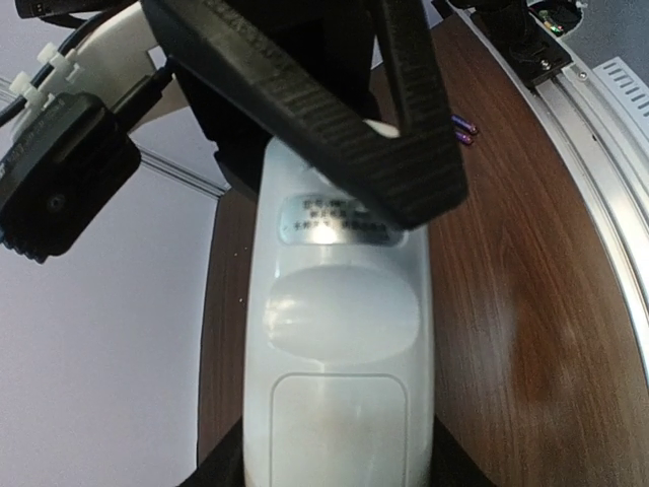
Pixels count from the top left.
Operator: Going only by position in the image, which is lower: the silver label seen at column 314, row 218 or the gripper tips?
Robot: the gripper tips
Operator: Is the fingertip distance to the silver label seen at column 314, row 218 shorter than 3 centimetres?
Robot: no
